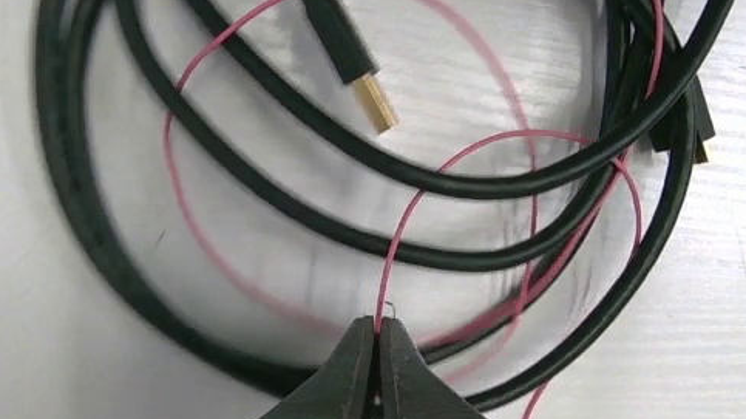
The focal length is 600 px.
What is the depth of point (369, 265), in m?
0.157
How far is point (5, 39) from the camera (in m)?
0.134
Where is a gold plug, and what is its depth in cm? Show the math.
Pixel: (368, 90)
Edges: (359, 77), (390, 128)
Size in the image = sqrt((390 - 359)**2 + (128 - 77)**2) = 60 px
True size ~ 1.3 cm
Depth = focal length * true size / size in the image = 600 * 1.3 / 60 = 13.0 cm
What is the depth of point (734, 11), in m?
0.156
